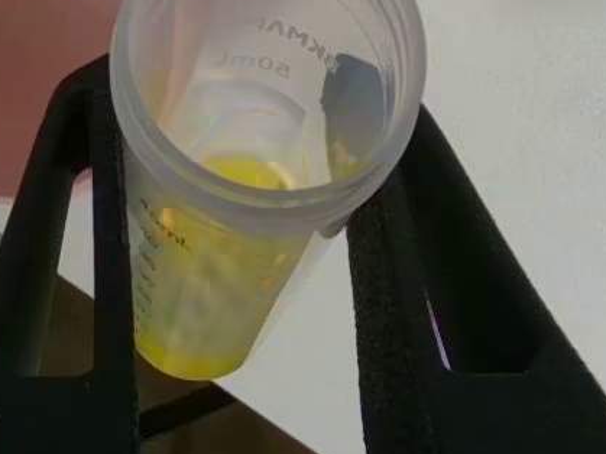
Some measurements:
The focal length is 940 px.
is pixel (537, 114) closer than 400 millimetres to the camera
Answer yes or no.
yes

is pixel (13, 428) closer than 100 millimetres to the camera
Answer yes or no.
yes

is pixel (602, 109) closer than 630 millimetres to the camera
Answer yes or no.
yes

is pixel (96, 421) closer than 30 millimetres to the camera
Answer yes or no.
no

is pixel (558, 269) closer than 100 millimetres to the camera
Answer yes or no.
no

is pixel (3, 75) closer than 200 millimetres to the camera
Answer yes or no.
no

